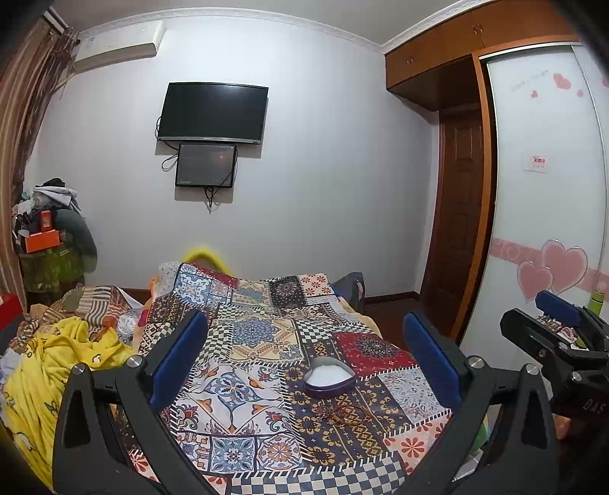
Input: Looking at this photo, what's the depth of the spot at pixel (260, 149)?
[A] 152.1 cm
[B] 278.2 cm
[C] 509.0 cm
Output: A
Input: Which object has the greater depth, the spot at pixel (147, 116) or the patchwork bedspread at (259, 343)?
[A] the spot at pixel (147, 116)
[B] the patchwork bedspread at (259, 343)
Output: A
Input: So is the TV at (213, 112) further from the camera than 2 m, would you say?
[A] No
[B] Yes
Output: A
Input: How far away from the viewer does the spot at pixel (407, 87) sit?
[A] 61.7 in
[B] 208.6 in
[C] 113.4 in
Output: A
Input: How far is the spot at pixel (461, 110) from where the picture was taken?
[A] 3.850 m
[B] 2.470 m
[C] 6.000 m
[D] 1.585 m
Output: D
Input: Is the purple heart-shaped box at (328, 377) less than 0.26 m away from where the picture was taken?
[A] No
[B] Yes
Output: A
